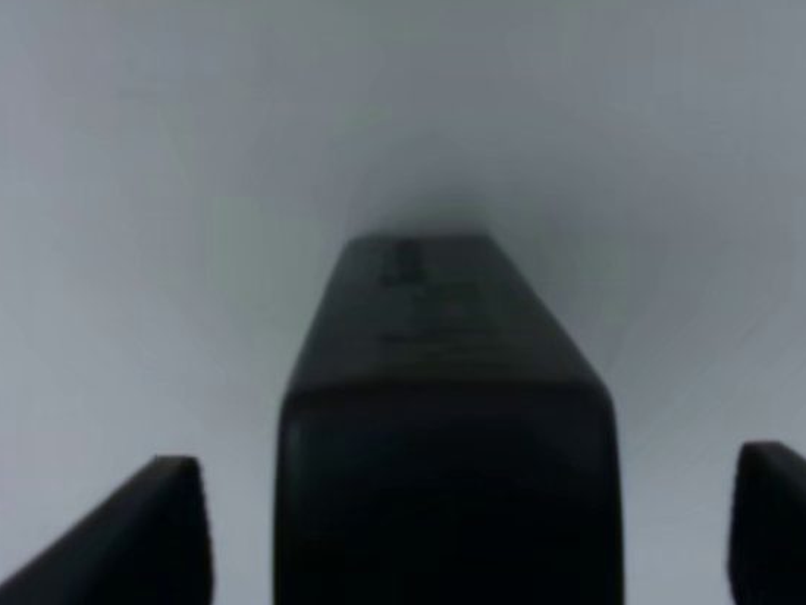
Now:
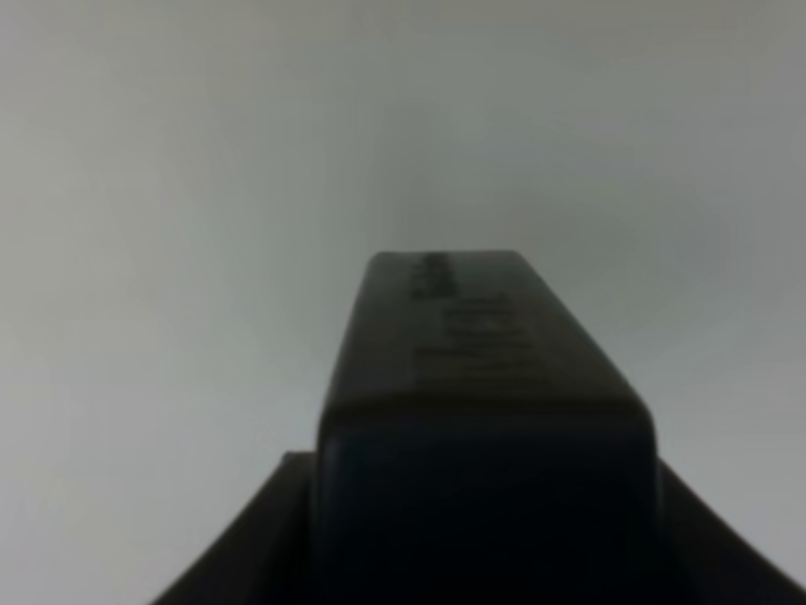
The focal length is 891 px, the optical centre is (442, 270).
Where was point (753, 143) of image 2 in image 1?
[651, 97]
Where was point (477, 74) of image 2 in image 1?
[297, 33]
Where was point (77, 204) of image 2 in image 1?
out of view
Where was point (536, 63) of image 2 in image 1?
[371, 16]
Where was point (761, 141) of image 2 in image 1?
[660, 95]
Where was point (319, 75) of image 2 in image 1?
[93, 47]
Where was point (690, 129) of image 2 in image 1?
[571, 86]
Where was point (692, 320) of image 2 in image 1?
[592, 319]
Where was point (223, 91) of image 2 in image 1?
out of view
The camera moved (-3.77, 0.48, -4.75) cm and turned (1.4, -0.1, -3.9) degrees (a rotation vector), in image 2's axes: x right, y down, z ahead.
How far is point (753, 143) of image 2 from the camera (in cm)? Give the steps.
In image 1: (651, 97)
Lens distortion: small
With the camera's turn undone = (651, 97) rotated by (-1.4, 0.1, 3.9) degrees = (662, 134)
Disparity in x = 662 - 753 = -91 px
Pixels from centre = 662 - 442 = 220 px
Depth = (focal length * move right - pixels from centre * move ahead) / disparity = (891 * (-3.77) - 220 * (-4.75)) / (-91) = (-3359.07 - (-1045)) / (-91) = -2314.07 / (-91) = 25.4 cm
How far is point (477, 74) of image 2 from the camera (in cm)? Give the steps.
In image 1: (297, 33)
Lens distortion: small
With the camera's turn undone = (297, 33) rotated by (-1.4, 0.1, 3.9) degrees = (315, 47)
Disparity in x = 315 - 477 = -162 px
Pixels from centre = 315 - 442 = -127 px
Depth = (focal length * move right - pixels from centre * move ahead) / disparity = (891 * (-3.77) - (-127) * (-4.75)) / (-162) = (-3359.07 - 603.25) / (-162) = -3962.32 / (-162) = 24.5 cm
